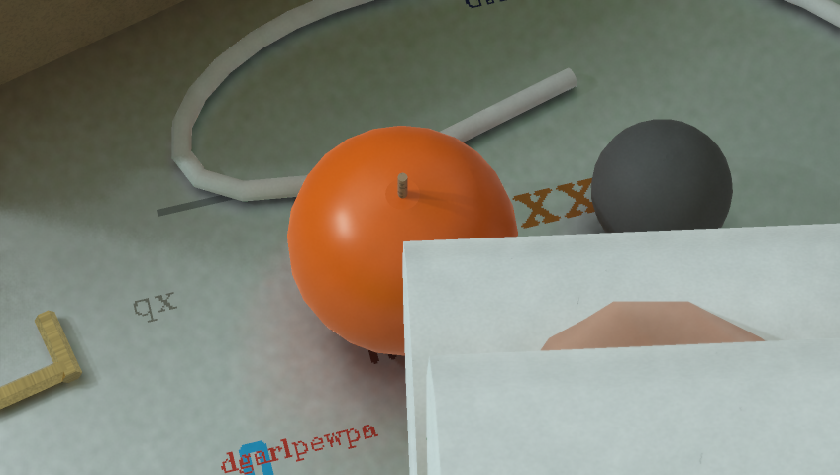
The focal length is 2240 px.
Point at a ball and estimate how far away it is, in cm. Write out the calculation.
Pixel: (661, 179)
Edge pixels: (592, 177), (729, 172)
Size in pixels = √((729 − 592)² + (177 − 172)²) = 137 px
Real size ≈ 3.8 cm
Distance = focal length × real size ÷ size in pixels = 2240 × 3.8 ÷ 137 = 62.1 cm
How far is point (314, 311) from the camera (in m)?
0.611
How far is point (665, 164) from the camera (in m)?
0.616
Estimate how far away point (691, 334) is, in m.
0.386
